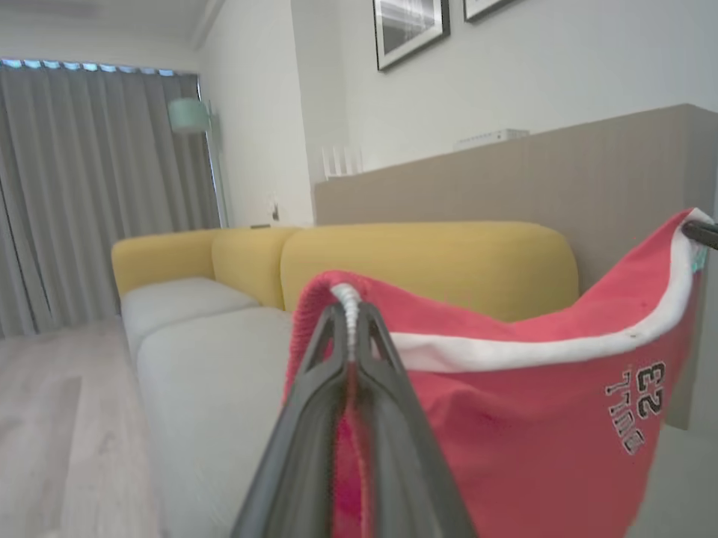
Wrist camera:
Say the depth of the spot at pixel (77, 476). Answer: approx. 105.1 centimeters
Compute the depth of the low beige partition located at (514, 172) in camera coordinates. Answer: approx. 100.2 centimeters
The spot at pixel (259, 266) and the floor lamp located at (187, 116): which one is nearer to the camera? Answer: the spot at pixel (259, 266)
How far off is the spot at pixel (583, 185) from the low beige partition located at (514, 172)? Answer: approx. 18.6 centimeters
